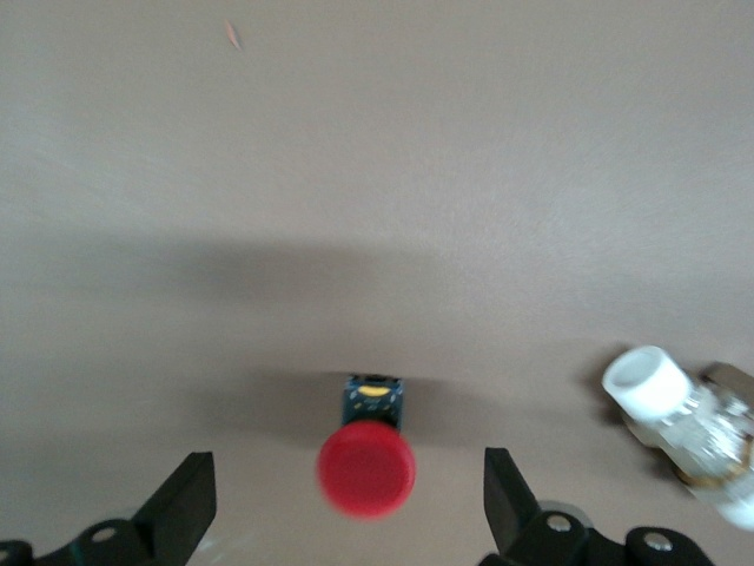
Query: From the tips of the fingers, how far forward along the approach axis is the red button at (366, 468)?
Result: 0.012 meters
